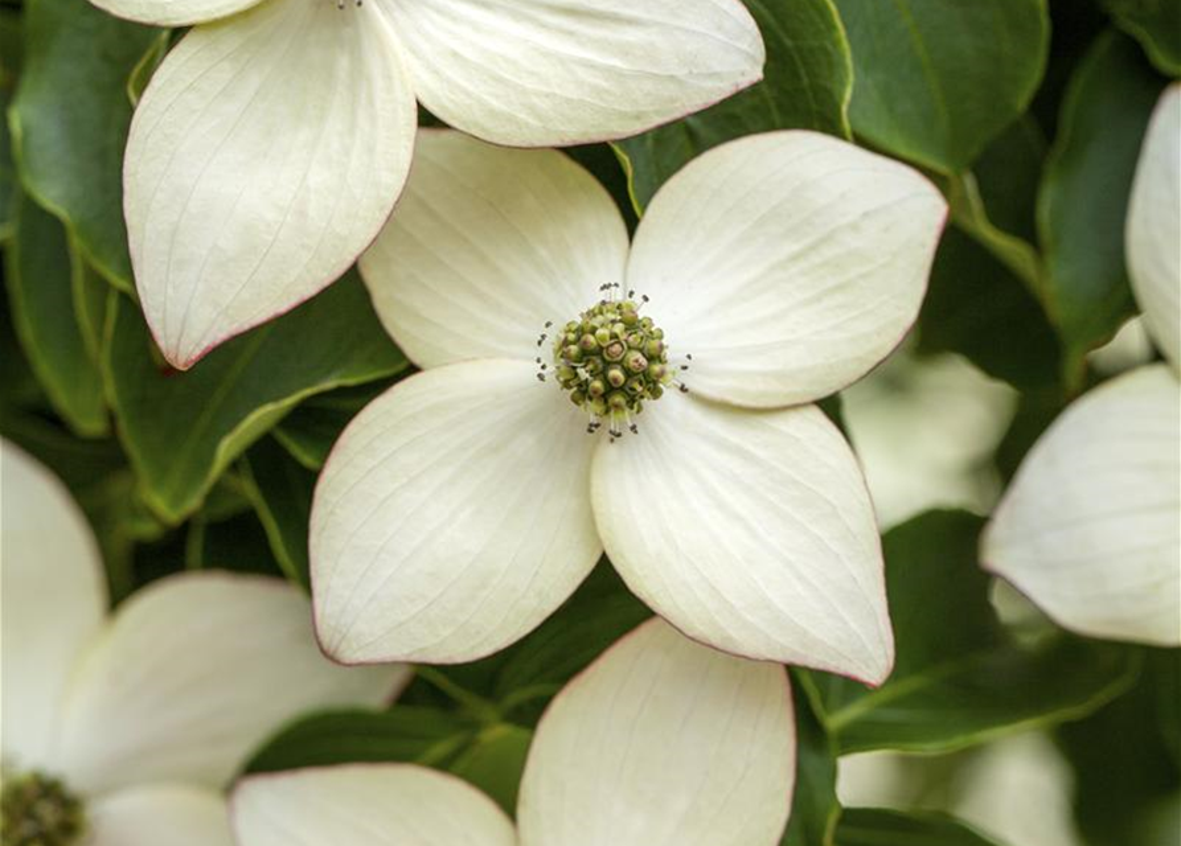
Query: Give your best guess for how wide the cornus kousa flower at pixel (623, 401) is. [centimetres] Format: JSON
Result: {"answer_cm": 8.0}
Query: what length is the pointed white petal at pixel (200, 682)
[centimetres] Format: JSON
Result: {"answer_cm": 4.7}
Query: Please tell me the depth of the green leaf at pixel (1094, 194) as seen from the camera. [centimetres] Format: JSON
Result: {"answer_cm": 31.0}
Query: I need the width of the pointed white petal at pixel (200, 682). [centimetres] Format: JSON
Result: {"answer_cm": 2.7}
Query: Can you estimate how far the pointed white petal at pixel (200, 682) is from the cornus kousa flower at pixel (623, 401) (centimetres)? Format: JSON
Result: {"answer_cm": 8.0}
